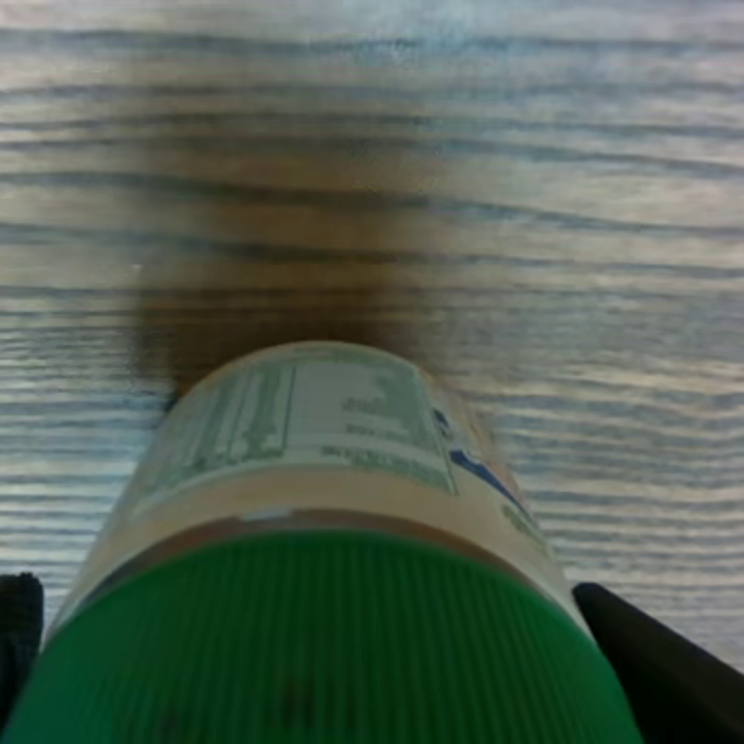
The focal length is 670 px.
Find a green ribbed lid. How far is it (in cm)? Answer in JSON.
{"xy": [298, 637], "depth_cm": 5.5}
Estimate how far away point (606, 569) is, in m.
0.134
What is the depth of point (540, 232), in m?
0.112
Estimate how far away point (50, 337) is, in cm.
12.2
